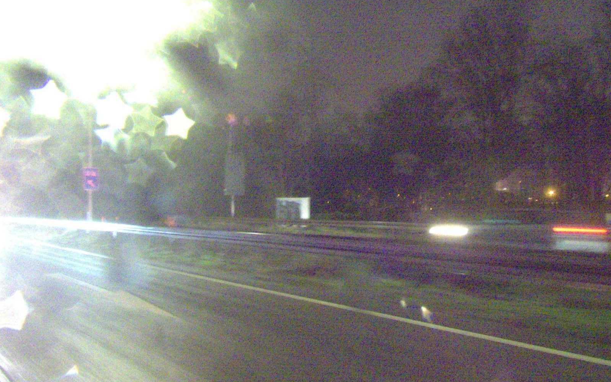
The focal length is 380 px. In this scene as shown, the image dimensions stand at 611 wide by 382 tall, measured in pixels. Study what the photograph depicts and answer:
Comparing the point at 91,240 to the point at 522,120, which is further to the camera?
the point at 522,120

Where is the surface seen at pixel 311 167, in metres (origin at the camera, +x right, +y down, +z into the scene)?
(0.38, -1.59, 26.28)

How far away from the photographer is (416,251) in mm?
6127

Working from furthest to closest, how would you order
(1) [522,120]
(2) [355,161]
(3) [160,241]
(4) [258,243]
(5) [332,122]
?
(2) [355,161]
(5) [332,122]
(1) [522,120]
(3) [160,241]
(4) [258,243]

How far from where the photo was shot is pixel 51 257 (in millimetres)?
10483

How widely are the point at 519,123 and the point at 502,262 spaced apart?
60.0 feet

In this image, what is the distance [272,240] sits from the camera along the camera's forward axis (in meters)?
8.18

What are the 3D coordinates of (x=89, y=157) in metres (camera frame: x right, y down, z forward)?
(-40.26, -6.13, 70.34)

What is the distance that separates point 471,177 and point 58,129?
2025cm

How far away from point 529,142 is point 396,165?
71.0 ft

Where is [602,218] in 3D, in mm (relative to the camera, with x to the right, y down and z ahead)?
(7423, 676, 9802)

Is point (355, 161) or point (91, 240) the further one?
point (355, 161)

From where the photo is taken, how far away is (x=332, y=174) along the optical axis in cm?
3229

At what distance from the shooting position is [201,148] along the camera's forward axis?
35.8 metres

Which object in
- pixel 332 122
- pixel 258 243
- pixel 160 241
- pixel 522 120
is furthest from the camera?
pixel 332 122

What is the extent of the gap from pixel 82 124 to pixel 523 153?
791 inches

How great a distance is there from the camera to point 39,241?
1551cm

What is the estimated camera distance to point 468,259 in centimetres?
567

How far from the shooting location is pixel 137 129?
161 ft

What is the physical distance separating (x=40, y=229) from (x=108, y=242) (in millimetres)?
8499

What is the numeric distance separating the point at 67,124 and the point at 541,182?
2174cm

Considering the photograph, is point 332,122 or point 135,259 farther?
point 332,122

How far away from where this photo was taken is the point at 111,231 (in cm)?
1355
